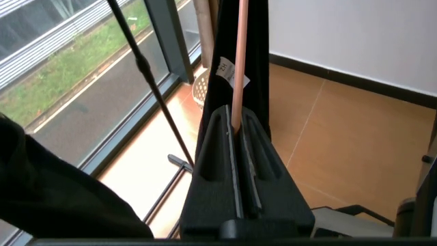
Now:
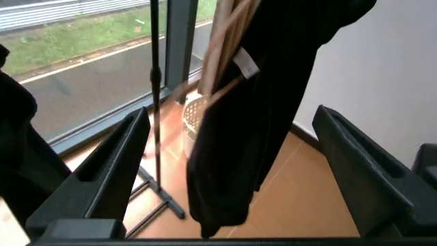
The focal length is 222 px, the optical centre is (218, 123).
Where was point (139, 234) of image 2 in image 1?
hidden
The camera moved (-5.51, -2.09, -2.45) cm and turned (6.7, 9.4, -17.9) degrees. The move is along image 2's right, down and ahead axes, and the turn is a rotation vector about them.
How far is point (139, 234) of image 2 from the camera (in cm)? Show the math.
Same point in image 1: hidden, so can't triangulate
Depth by eye ~ 114.1 cm
